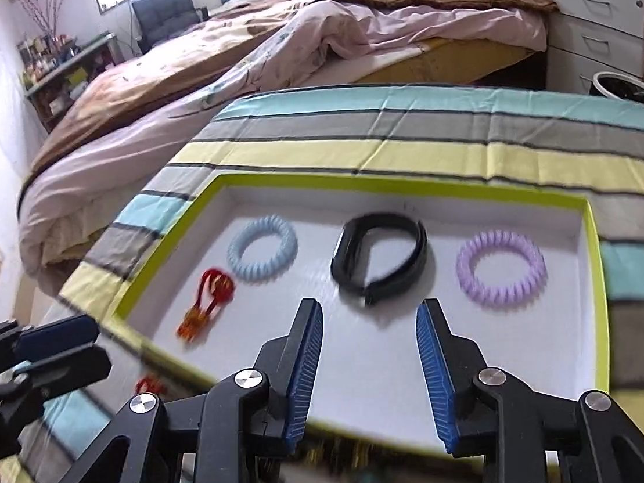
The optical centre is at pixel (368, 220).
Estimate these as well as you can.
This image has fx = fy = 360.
1. With the camera at the origin and axes x right, y up, z backward, what are the coordinates of the black wristband in metres?
[0.015, -0.036, -0.194]
2. Report x, y, z in metres for the red knotted charm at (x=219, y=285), relative to the camera, with axes x right, y up, z backward.
[-0.099, -0.044, -0.223]
